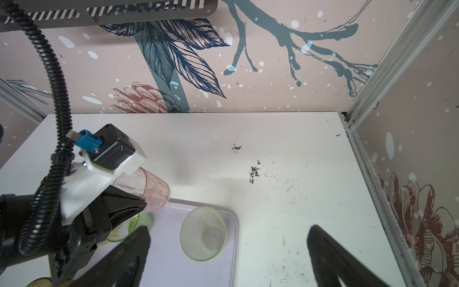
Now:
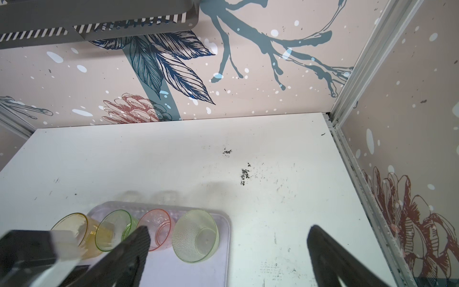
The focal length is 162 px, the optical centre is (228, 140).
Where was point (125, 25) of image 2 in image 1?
[139, 10]
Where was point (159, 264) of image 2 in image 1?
[165, 257]
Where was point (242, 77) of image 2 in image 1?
[256, 70]
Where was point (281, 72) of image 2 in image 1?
[298, 67]
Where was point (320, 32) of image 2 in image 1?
[346, 24]
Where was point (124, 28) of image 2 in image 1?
[138, 12]
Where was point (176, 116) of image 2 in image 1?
[185, 108]
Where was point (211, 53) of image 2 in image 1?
[225, 44]
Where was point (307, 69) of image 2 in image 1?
[327, 65]
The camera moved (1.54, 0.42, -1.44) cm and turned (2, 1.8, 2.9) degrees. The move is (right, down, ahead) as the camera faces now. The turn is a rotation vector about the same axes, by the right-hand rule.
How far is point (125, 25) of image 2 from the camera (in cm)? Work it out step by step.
Same point in image 1: (139, 10)
Lens distortion: small, but non-square pixels can throw off triangulation
Depth by eye ≈ 28.2 cm
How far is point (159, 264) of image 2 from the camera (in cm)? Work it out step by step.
Same point in image 1: (165, 257)
Lens distortion: small, but non-square pixels can throw off triangulation
Depth by eye ≈ 35.9 cm
